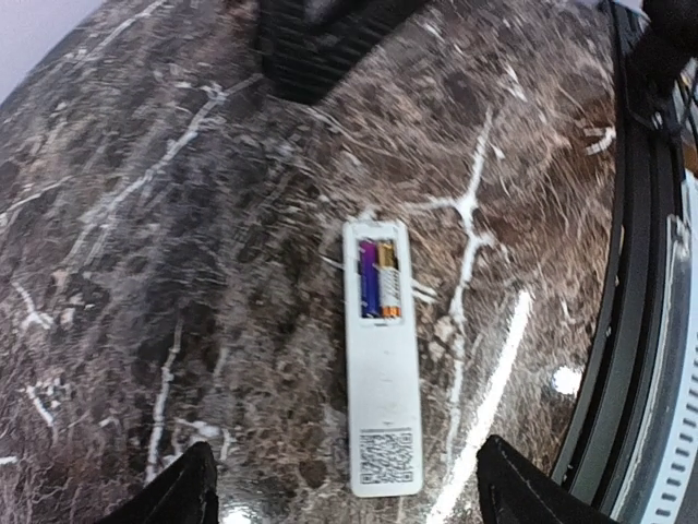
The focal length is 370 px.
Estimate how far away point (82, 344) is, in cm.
21.2
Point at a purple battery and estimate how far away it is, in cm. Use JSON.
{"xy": [366, 248], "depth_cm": 20.8}
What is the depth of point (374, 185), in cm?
24.5
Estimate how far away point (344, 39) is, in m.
0.093
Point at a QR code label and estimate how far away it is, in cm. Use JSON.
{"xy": [386, 452], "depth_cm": 16.5}
